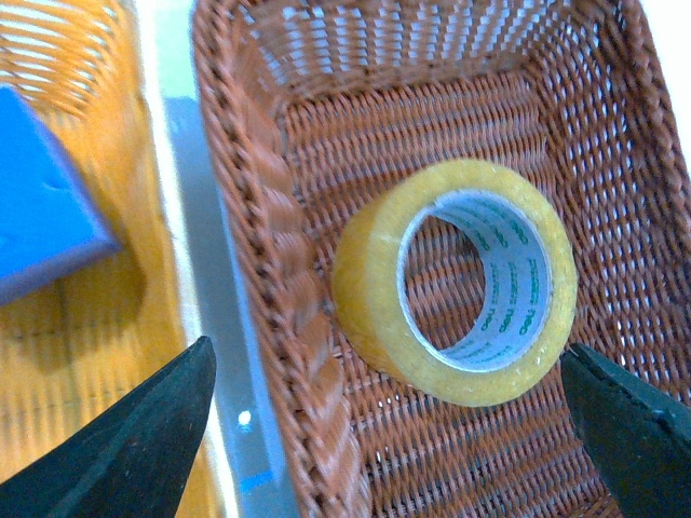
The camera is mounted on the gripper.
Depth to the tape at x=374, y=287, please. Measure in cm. around 17.8 centimetres
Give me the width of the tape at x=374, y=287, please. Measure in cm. around 11.5 centimetres
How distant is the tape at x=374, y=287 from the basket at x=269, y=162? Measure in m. around 0.075 metres
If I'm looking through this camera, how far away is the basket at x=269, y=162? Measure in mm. around 195 millimetres
